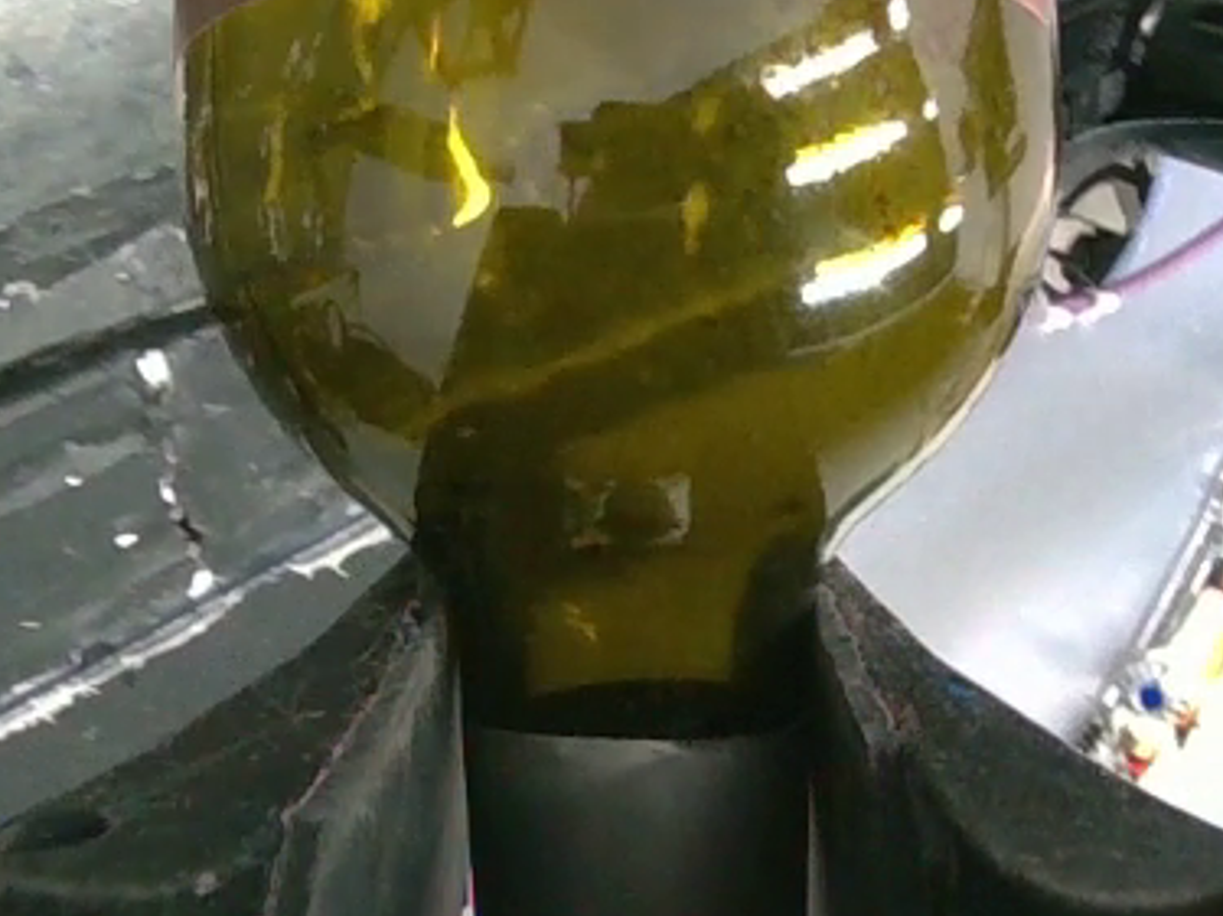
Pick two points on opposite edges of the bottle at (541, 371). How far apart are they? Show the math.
Actual size ≈ 5.7 cm
Edges: (252, 371), (986, 371)
Size in the image = 986 - 252 = 734 px
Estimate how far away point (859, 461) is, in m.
0.108
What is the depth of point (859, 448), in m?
0.107
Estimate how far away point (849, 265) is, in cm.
9.8
